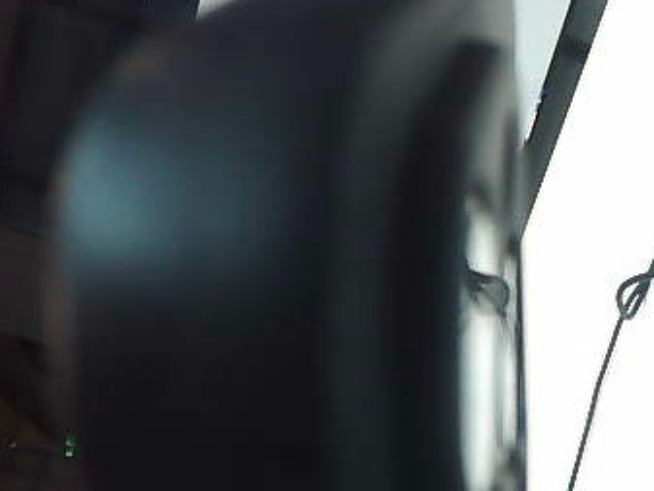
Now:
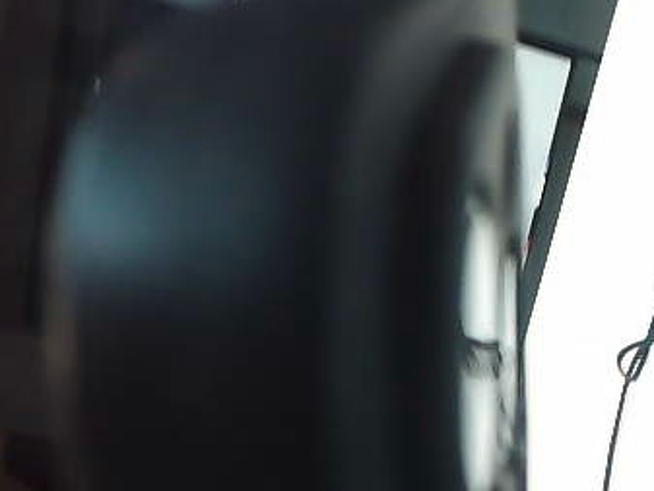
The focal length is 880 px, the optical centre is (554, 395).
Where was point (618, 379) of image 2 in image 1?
[614, 315]
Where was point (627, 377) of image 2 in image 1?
[624, 313]
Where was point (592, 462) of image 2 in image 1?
[577, 403]
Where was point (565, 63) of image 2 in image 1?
out of view
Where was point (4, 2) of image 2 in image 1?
out of view
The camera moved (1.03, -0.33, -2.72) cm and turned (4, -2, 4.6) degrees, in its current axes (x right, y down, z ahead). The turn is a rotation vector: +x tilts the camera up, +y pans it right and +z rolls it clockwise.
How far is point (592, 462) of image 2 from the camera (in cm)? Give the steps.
Same point in image 1: (577, 403)
Lens distortion: small
Without the rotation = (577, 403) rotated by (-4, 2, -4.6) degrees = (611, 461)
Disparity in x = 611 − 592 = 19 px
Pixels from centre = 611 − 554 = 57 px
Depth = (focal length × move right − pixels from centre × move ahead) / disparity = (880 × 1.03 − 57 × (-2.72)) / 19 = (906.4 − (-155.04)) / 19 = 1061.44 / 19 = 55.9 cm
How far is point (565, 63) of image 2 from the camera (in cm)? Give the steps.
Same point in image 1: out of view, so can't triangulate
Depth by eye ≈ 258.2 cm
